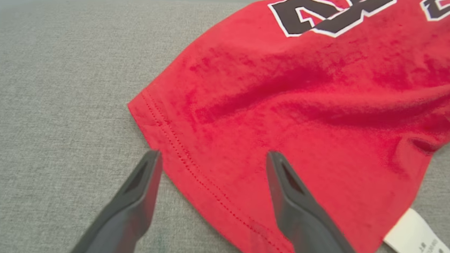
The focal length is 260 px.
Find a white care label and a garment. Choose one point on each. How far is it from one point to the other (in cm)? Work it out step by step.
White care label: pixel (411, 238), depth ≈ 13.2 cm
Garment: pixel (337, 77), depth ≈ 18.5 cm
Gap across the image ≈ 9.8 cm
Depth gap = 18.5 - 13.2 = 5.3 cm
Total distance = √(gap across the image² + depth gap²) = √(9.8² + 5.3²) = 11.1 cm
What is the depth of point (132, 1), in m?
0.359
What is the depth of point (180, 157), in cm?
16.2
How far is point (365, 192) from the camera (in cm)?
15.0
